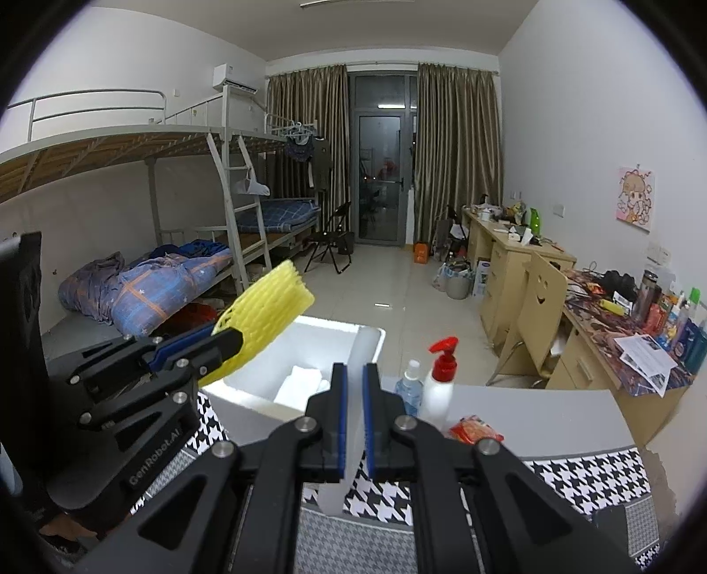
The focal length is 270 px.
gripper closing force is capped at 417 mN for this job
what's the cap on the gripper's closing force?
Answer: the closing force is capped at 417 mN.
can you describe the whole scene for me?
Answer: it's a dorm-style room with metal bunk beds on the left, desks along the right wall and a glass door between curtains at the back. in front, black robot grippers reach over a table holding a white box, a couple of bottles and a small packet.
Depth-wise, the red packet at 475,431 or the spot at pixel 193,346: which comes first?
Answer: spot at pixel 193,346
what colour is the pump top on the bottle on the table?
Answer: red
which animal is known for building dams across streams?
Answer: the beaver
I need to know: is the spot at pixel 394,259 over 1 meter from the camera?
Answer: Yes
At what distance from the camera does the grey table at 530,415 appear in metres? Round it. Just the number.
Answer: 0.38
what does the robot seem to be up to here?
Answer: handling foam packaging by a white box
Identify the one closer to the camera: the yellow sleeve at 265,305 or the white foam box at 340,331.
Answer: yellow sleeve
